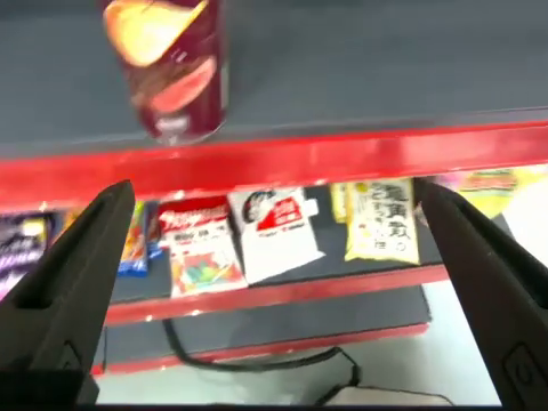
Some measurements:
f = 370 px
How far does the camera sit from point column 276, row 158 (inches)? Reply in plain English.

I'd estimate 10.6 in.

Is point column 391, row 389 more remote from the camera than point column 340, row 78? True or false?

True.

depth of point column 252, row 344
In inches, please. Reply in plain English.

Roughly 38.0 in.

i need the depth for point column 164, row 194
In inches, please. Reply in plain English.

Looks like 10.8 in.

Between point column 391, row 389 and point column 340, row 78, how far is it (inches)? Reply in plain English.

Roughly 39.9 in in a straight line.

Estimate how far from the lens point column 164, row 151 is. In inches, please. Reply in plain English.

I'd estimate 10.0 in.

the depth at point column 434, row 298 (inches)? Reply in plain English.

Looks like 46.6 in.

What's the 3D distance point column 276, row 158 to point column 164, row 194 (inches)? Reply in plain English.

About 3.4 in apart.

